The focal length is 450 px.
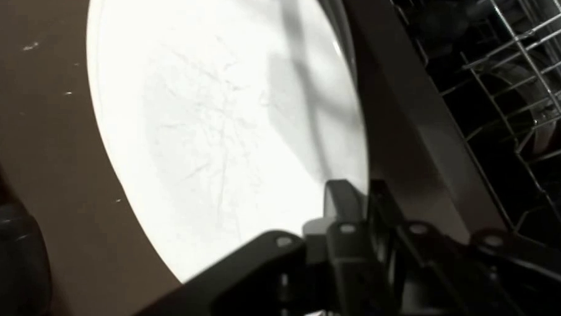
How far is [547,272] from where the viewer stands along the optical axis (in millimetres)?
106

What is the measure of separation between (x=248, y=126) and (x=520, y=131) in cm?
35.9

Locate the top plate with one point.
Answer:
[226, 101]

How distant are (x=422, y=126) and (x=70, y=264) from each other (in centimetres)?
42.8

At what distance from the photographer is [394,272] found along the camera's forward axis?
135 millimetres

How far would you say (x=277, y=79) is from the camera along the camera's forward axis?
19.6 cm

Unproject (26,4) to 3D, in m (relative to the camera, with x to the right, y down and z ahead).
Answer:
(-0.214, -0.129, 0.386)

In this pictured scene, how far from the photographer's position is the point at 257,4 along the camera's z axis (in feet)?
0.625

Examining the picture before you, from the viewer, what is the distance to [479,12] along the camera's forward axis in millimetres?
440

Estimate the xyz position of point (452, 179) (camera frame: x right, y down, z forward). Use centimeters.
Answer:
(7.8, 1.0, 20.5)

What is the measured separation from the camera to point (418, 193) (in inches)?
8.11

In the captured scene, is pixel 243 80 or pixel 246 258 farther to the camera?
pixel 243 80

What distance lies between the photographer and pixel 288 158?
0.203m

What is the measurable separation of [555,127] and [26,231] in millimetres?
568

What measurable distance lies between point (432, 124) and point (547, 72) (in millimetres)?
300

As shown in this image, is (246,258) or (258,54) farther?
(258,54)

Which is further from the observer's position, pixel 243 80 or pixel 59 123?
pixel 59 123

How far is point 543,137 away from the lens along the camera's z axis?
0.456 metres
